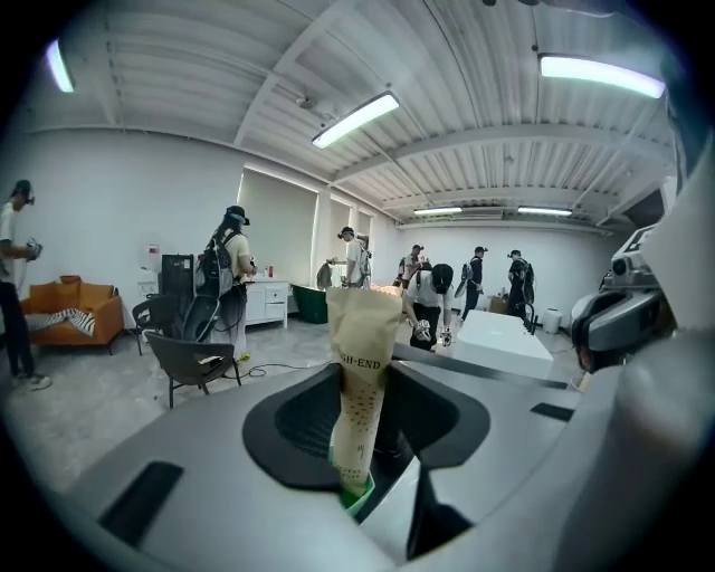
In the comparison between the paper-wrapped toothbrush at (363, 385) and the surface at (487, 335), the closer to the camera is the paper-wrapped toothbrush at (363, 385).
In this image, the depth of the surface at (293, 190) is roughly 2.83 meters.
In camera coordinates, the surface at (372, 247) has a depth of 4.73 meters.
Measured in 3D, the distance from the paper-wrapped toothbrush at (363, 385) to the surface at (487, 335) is 1.63 meters.
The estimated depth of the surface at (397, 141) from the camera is 1.96 meters.
